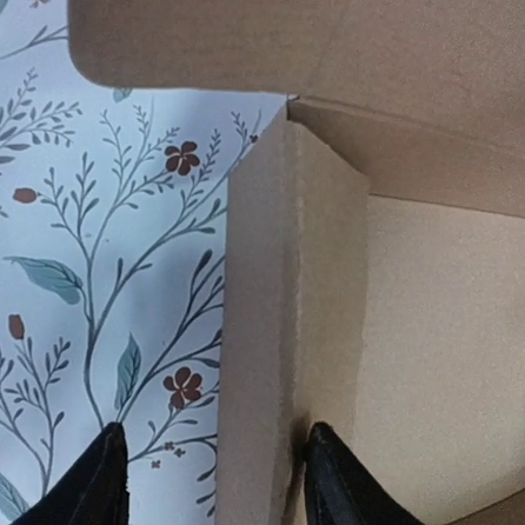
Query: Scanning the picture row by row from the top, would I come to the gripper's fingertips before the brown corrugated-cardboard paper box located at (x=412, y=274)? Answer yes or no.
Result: No.
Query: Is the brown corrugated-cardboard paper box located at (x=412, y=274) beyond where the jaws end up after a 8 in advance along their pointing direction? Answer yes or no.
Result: No
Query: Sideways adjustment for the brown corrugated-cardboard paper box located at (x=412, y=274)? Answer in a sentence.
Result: Seen from the wrist camera, the brown corrugated-cardboard paper box located at (x=412, y=274) is offset from the fingertips by 3.5 in to the right.
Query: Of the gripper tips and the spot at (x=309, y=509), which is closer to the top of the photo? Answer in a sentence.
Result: The gripper tips are nearer the top of the photo than the spot at (x=309, y=509).
